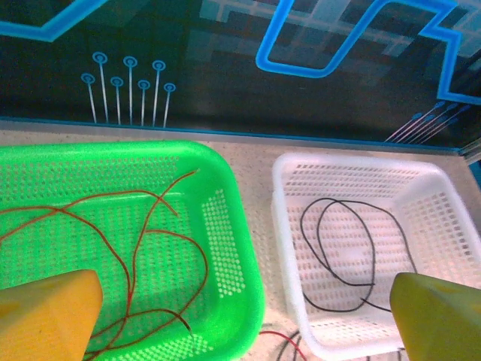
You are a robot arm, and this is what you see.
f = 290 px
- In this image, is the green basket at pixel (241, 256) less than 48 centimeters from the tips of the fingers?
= Yep.
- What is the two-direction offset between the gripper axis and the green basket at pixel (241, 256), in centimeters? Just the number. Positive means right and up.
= (-0.4, -16.9)
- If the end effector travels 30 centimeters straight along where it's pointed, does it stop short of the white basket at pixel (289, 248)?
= Nope.
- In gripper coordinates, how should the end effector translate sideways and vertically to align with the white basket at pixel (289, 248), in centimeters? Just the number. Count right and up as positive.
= (+5.5, -16.5)
